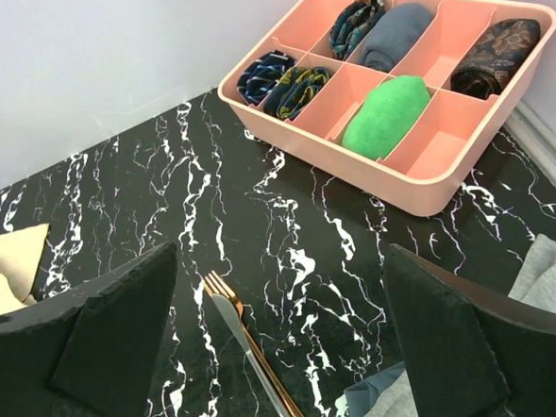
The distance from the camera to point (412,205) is 36 cm.
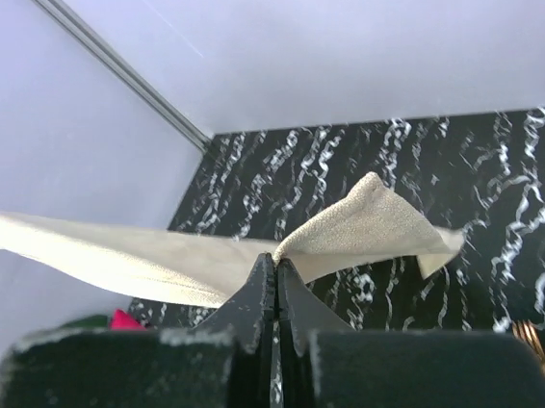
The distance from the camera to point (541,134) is 54 cm.
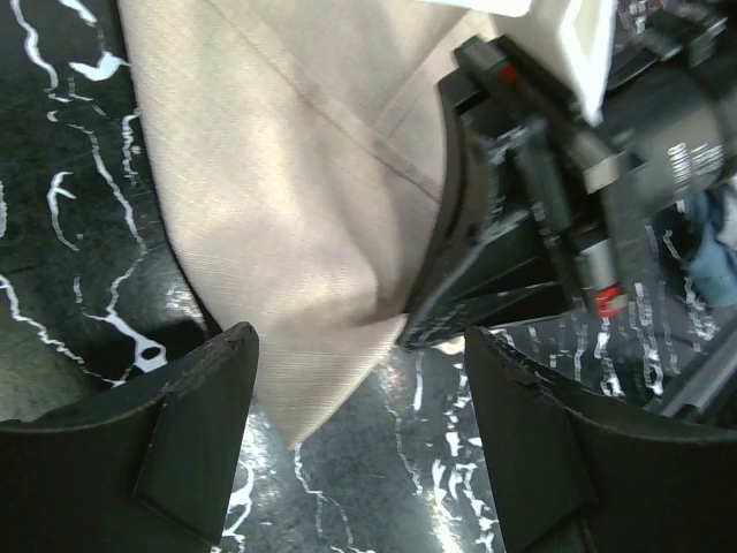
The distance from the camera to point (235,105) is 18 cm.
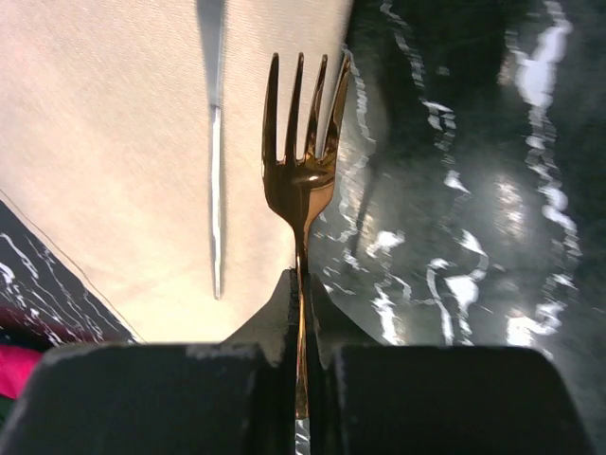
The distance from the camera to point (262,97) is 18 cm.
